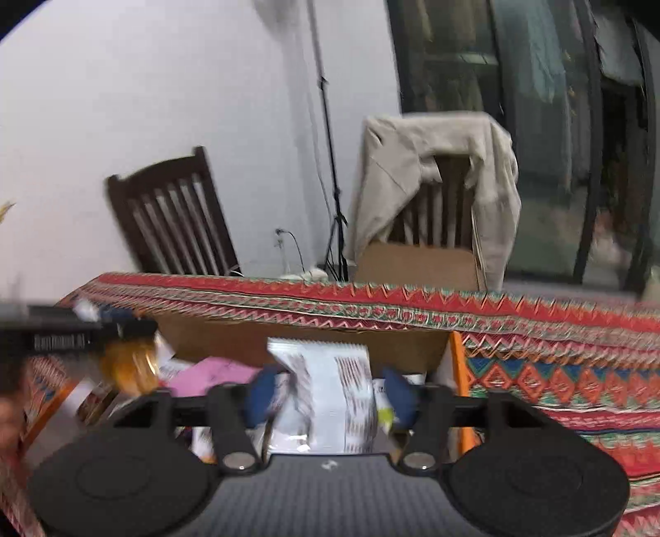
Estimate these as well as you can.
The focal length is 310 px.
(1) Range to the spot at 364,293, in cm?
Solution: 39.5 centimeters
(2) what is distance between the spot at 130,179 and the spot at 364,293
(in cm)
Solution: 69.3 centimeters
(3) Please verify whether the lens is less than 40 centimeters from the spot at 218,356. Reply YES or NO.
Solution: YES
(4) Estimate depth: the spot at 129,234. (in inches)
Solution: 26.4 inches
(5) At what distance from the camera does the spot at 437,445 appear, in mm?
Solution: 62 millimeters
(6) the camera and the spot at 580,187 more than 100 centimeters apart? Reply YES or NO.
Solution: YES
